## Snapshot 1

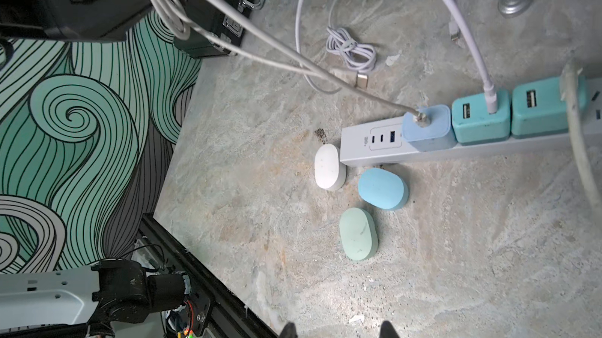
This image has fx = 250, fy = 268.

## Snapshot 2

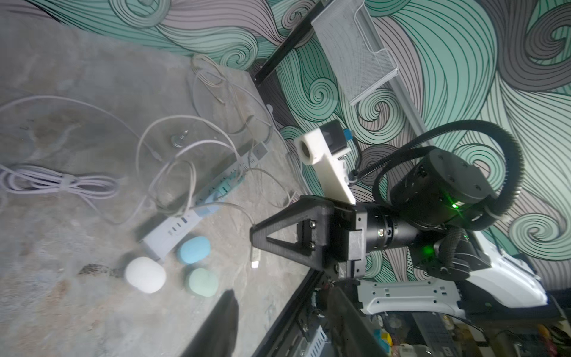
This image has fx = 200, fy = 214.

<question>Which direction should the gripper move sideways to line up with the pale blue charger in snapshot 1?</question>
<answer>Right.</answer>
